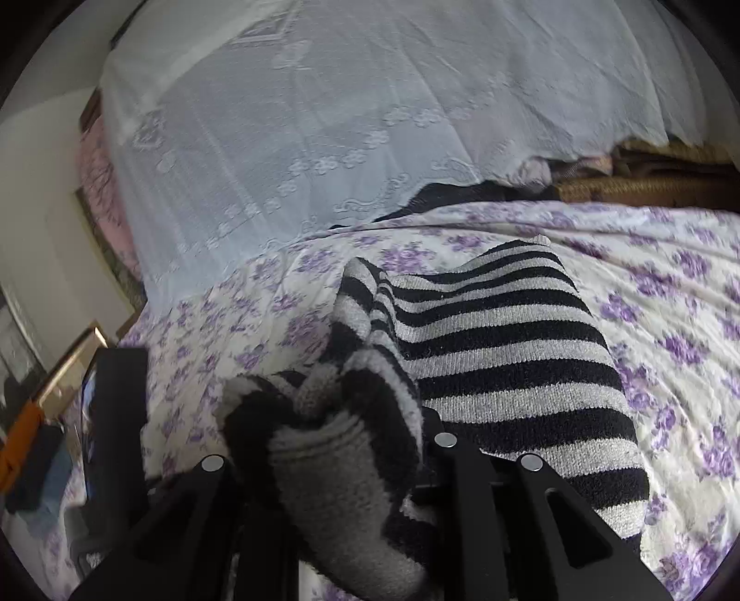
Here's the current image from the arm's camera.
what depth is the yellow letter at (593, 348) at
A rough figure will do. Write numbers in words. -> not in the image
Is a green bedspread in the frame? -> nope
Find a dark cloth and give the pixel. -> (443, 194)
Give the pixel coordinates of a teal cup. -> can't see any teal cup
